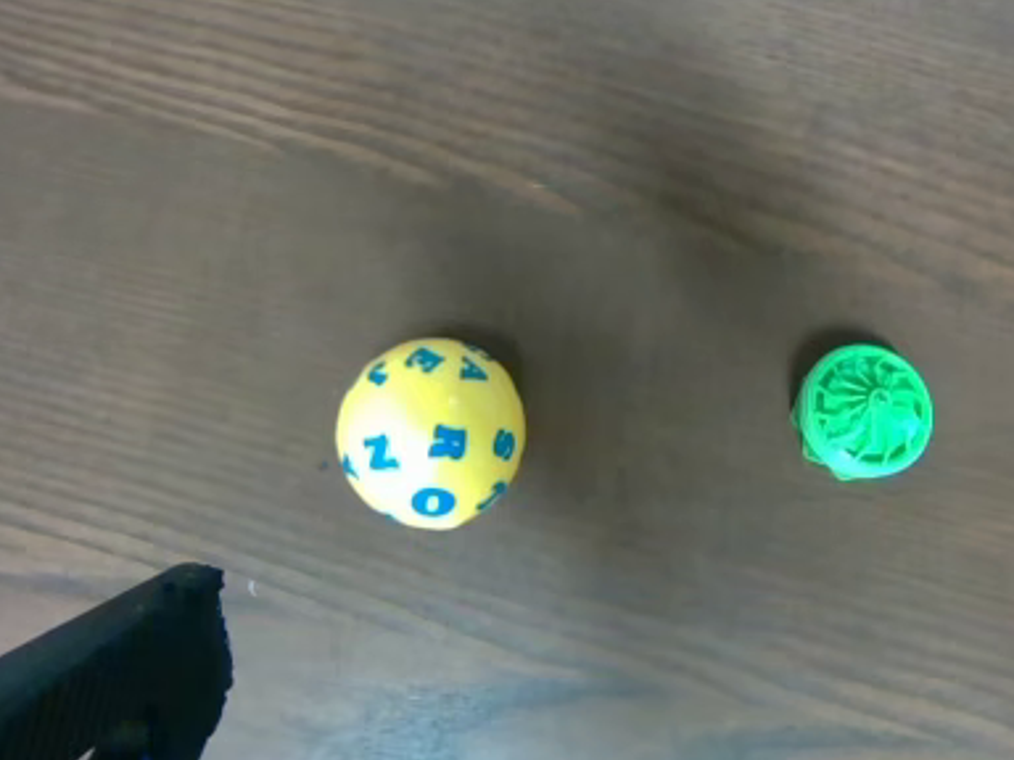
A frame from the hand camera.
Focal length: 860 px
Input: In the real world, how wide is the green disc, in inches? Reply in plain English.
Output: 2.0 inches
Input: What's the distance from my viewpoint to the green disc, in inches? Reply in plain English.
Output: Looks like 12.9 inches.
